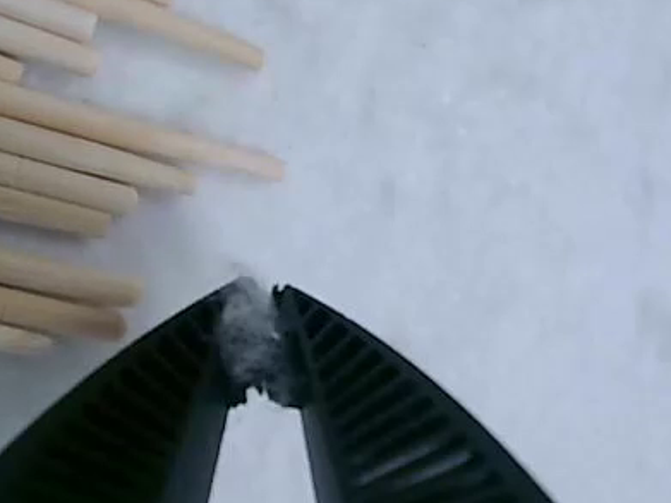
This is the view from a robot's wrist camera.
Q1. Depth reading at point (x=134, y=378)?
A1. ~10.7 centimetres

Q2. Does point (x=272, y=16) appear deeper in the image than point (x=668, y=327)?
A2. nope

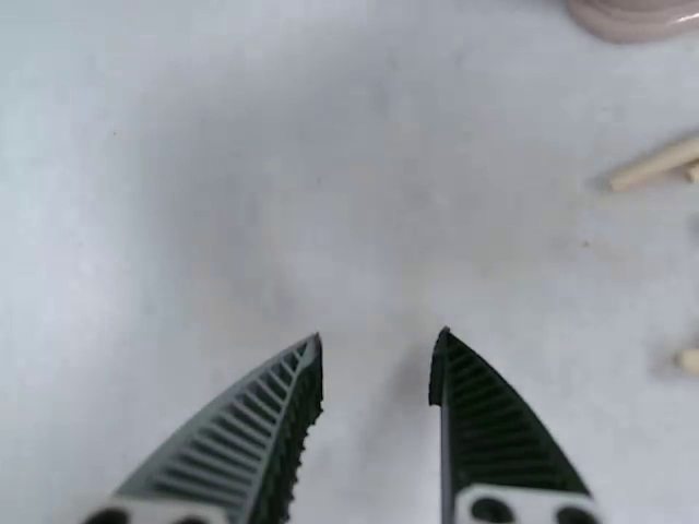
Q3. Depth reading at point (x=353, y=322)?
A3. ~17.9 centimetres

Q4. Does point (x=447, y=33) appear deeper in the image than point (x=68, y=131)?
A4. nope

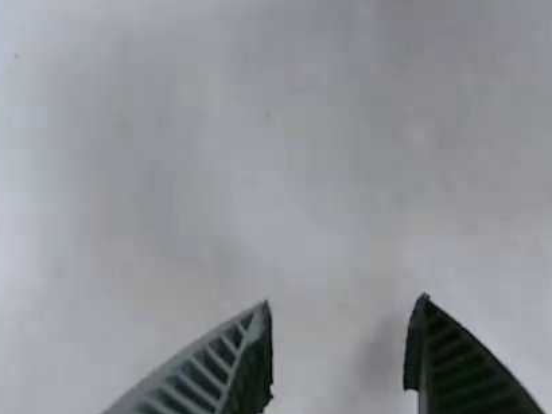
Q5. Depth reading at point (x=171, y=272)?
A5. ~19.0 centimetres

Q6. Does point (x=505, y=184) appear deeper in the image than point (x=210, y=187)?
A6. nope

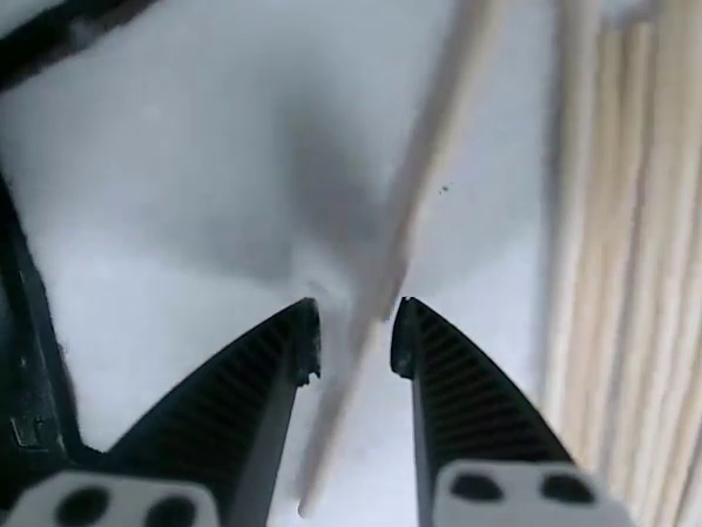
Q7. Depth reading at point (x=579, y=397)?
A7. ~15.0 centimetres

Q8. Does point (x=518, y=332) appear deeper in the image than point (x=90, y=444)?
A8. nope

